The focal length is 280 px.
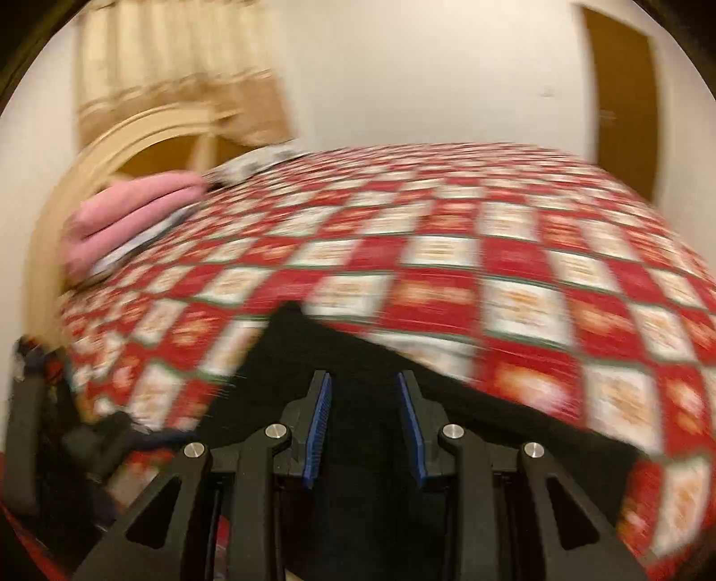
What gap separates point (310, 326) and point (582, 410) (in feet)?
0.806

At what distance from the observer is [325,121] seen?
78.09 inches

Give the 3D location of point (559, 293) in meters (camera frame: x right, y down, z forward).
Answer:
(0.207, -0.014, 0.232)

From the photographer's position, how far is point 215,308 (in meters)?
0.317

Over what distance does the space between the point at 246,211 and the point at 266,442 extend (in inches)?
27.56

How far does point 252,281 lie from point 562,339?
36.6 cm

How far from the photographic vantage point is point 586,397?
5.83 inches

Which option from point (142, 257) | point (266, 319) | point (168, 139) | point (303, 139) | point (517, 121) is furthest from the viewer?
point (303, 139)

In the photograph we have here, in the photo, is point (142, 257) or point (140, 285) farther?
point (142, 257)

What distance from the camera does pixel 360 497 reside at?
0.133 m

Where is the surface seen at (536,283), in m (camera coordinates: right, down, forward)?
(0.188, -0.026, 0.250)

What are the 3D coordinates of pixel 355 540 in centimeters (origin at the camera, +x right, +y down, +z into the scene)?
(-0.3, 13.0, 11.2)

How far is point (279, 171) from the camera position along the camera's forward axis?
1.082m

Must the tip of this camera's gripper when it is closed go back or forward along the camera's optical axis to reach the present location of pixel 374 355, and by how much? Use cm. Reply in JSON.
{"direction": "forward", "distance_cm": 8.4}

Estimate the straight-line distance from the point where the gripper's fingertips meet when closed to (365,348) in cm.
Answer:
9.2

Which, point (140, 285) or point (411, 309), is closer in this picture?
point (411, 309)

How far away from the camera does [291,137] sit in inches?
67.48

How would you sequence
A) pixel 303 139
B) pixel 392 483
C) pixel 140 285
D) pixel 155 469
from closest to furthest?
pixel 392 483 < pixel 155 469 < pixel 140 285 < pixel 303 139

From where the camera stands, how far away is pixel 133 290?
1.395ft

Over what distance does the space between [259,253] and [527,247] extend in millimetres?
395

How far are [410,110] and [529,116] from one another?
0.974 meters

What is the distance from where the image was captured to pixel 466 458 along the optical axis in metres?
0.062

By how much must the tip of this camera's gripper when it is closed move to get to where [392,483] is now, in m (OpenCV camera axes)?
(0.017, 0.066, 0.007)

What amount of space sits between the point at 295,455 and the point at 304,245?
0.382 meters

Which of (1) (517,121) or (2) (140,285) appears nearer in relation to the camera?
(2) (140,285)

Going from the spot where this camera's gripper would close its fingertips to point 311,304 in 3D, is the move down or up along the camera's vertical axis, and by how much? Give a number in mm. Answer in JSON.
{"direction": "up", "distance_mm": 40}

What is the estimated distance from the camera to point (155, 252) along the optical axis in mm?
571
